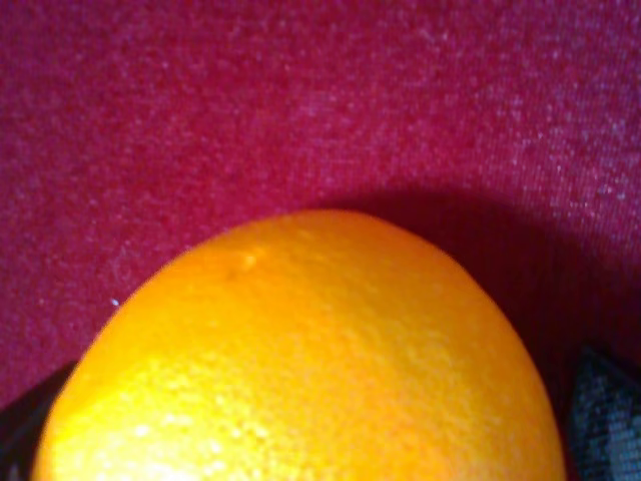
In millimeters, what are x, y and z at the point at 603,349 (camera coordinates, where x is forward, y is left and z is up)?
(108, -49, -19)

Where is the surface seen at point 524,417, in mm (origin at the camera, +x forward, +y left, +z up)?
(73, -24, -21)

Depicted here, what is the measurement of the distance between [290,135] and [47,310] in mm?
70

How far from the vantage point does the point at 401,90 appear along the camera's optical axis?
0.11 meters

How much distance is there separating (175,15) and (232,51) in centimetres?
1.2

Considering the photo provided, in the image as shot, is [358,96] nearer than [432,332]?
No

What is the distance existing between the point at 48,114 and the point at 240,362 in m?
0.08

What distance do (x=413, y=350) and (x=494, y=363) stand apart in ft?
0.04

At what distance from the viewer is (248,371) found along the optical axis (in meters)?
0.07

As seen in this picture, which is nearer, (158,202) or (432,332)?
(432,332)

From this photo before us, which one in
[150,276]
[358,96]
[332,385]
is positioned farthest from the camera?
[150,276]

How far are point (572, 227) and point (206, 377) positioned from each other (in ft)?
0.25

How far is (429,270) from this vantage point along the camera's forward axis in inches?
3.14

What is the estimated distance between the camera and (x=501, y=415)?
0.229 feet

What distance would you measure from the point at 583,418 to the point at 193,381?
7.6 centimetres

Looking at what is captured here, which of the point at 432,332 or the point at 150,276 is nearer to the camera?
the point at 432,332

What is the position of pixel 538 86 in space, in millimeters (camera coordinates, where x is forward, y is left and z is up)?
(103, -36, 26)

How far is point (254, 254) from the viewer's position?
0.08 metres

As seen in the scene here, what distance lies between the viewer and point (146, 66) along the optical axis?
0.11 metres

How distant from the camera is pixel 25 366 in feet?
0.48

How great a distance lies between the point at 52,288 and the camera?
13.5cm

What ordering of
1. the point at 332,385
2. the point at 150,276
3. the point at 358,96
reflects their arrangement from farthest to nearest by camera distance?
the point at 150,276, the point at 358,96, the point at 332,385

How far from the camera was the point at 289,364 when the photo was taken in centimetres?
6.5
